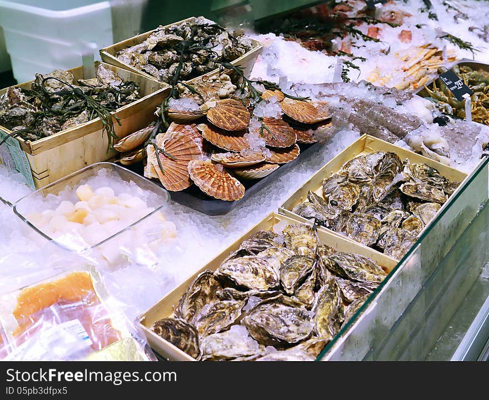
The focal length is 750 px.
### Determine the length of the pile of oyster at (271, 300). Report lengths in feet. No need to be exact. Return JSON.
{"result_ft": 1}

### Let me know the depth of the pile of oyster at (271, 300). Report lengths in feet. No need to be exact. Return JSON.
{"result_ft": 4}

